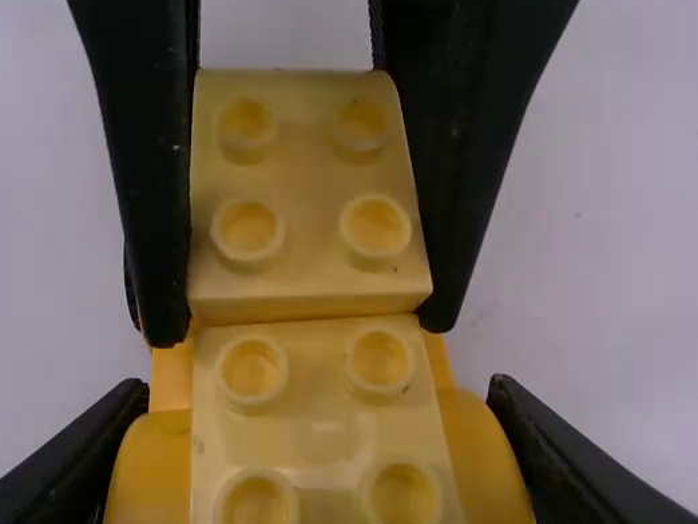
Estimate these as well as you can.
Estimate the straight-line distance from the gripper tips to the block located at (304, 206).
About 43 millimeters from the block located at (304, 206).

